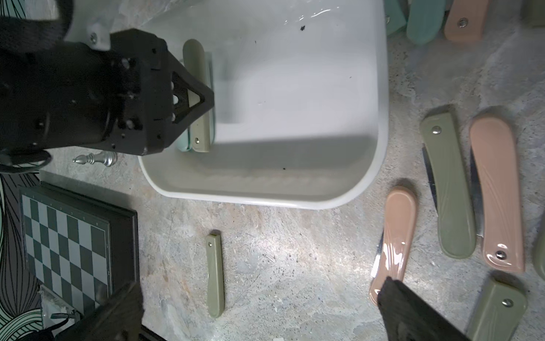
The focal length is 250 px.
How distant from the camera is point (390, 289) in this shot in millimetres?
99

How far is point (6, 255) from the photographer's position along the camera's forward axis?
555mm

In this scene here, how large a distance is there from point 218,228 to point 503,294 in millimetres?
252

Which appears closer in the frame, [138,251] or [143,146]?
[143,146]

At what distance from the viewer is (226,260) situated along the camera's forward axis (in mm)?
305

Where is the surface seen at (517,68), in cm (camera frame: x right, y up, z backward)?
(15.8, 6.2, -16.8)

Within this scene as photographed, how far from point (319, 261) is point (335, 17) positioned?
207 millimetres

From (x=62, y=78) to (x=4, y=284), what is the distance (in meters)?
0.741

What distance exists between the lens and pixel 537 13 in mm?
155

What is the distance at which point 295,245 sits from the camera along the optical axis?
0.853ft

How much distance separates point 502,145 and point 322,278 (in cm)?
17.2

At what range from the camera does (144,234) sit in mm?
369

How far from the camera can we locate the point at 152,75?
0.151 m

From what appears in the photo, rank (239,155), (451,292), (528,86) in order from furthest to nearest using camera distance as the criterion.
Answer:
(239,155) > (451,292) > (528,86)

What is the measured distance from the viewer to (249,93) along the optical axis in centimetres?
25.1

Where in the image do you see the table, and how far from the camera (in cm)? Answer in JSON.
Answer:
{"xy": [280, 259], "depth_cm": 27.0}

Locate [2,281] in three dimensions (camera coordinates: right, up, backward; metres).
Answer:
(-0.637, -0.243, -0.559)

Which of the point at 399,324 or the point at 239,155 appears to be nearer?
the point at 399,324
